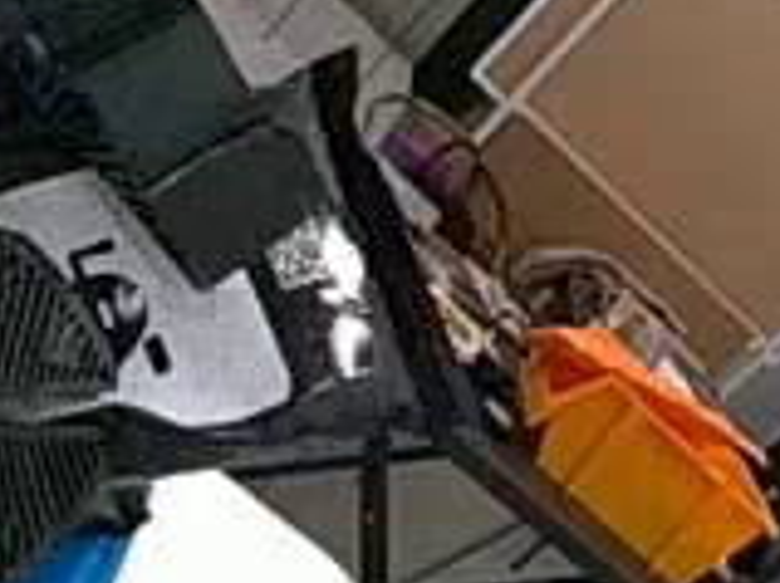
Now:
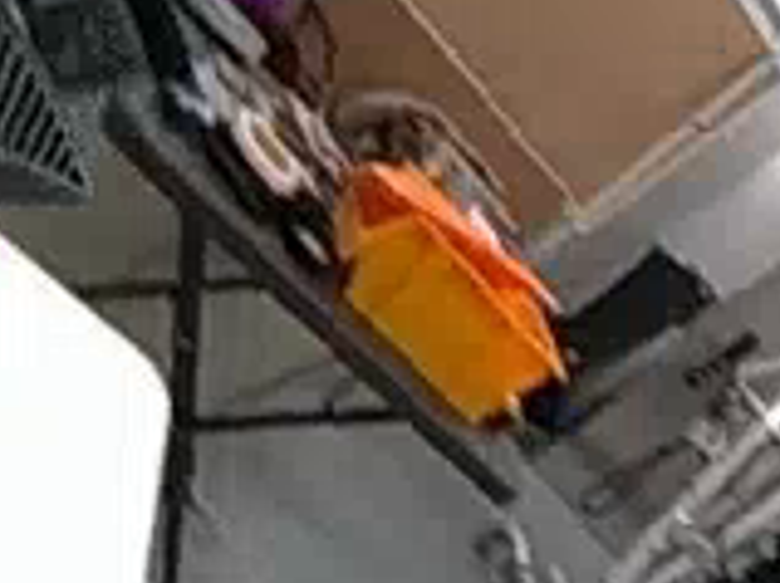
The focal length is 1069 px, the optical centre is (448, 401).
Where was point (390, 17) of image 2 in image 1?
[558, 173]
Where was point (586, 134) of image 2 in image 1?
[768, 268]
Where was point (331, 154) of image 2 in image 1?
[510, 315]
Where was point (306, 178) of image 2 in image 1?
[487, 344]
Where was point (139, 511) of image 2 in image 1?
out of view
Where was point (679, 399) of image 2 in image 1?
out of view
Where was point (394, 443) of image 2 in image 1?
out of view
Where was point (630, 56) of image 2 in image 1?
out of view
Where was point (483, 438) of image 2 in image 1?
out of view
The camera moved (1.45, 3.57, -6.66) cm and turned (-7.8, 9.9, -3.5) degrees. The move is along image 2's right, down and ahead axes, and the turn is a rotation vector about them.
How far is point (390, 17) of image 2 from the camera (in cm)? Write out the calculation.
Match in image 1: (558, 173)
Lens distortion: small
Without the rotation = (558, 173) rotated by (7.8, -9.9, 3.5) degrees = (392, 18)
Parallax in x = 392 - 390 = 2 px, too small to triangulate
Estimated depth ≈ 322.3 cm
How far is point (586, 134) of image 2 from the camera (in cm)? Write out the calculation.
Match in image 1: (768, 268)
Lens distortion: small
Without the rotation = (768, 268) rotated by (7.8, -9.9, 3.5) degrees = (592, 138)
Parallax in x = 592 - 586 = 6 px, too small to triangulate
Estimated depth ≈ 352.4 cm
